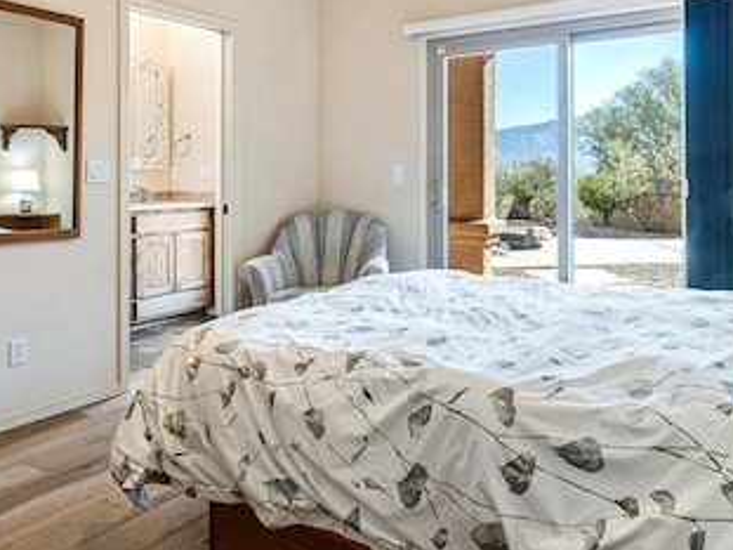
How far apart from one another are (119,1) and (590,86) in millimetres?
2707

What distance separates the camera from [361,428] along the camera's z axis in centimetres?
158

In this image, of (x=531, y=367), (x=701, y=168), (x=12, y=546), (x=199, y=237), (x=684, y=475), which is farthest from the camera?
(x=199, y=237)

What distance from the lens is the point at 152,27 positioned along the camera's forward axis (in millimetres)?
5535

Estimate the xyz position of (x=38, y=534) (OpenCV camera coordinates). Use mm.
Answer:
(-1047, 813, 2257)

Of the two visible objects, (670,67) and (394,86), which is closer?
(670,67)

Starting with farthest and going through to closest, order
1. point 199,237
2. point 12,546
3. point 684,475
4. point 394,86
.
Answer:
point 199,237 → point 394,86 → point 12,546 → point 684,475

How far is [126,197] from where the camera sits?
351cm

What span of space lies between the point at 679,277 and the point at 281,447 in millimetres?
2805

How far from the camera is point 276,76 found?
431 cm

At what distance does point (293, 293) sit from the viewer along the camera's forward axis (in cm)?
392

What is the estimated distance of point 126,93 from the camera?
3416mm

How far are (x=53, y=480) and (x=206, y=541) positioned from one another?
814 millimetres

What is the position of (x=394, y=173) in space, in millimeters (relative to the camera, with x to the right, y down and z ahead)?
(200, -710, 4386)

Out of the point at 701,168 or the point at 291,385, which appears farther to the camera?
the point at 701,168

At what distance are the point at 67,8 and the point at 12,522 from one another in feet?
7.45

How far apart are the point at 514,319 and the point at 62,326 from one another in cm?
231

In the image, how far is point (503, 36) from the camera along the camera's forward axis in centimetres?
394

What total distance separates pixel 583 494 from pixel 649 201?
2.82 metres

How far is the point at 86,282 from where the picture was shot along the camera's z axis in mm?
3397

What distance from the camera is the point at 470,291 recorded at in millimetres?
2576

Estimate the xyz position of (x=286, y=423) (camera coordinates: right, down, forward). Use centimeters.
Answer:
(-20, 36, 170)

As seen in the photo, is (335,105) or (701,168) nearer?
(701,168)
